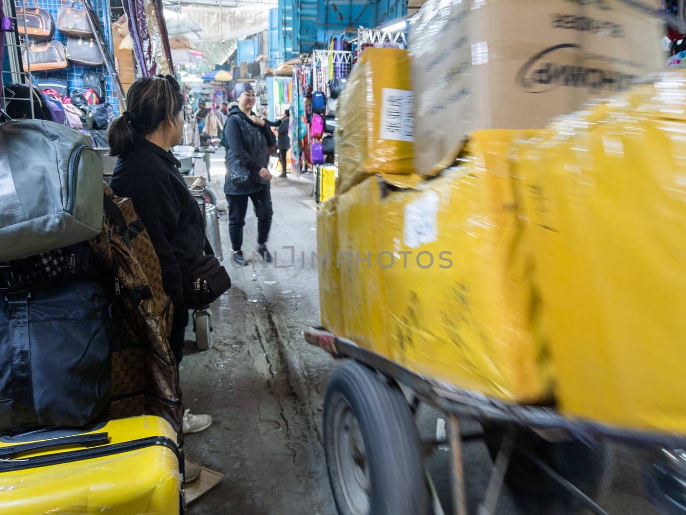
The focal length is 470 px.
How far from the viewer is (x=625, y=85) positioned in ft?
4.01

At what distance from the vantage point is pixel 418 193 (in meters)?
1.24

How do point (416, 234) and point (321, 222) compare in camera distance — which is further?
point (321, 222)

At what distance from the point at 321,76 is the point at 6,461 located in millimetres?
8165

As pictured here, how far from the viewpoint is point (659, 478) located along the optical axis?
1.32m

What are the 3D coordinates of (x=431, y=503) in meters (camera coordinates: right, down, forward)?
(0.24, 0.67, 1.29)

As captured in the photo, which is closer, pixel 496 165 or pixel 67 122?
pixel 496 165

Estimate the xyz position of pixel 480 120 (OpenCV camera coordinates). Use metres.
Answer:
(0.35, -0.34, 1.19)

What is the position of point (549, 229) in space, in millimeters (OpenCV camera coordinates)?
(389, -53, 891)

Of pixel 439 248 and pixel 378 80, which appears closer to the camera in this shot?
pixel 439 248

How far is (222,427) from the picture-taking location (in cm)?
256

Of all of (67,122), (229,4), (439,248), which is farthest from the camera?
(229,4)

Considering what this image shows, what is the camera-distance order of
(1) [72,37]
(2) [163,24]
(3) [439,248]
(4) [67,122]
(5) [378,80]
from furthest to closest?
(1) [72,37], (2) [163,24], (4) [67,122], (5) [378,80], (3) [439,248]

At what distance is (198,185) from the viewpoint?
4.03 meters

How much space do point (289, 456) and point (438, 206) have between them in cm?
171

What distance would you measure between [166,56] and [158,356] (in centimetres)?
391

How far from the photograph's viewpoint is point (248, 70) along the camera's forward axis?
2024 centimetres

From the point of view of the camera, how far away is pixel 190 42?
20.0 metres

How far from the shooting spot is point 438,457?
227 cm

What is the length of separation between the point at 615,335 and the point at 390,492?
2.41ft

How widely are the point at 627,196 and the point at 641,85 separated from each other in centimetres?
21

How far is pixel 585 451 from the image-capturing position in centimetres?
151

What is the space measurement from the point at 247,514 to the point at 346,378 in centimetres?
88
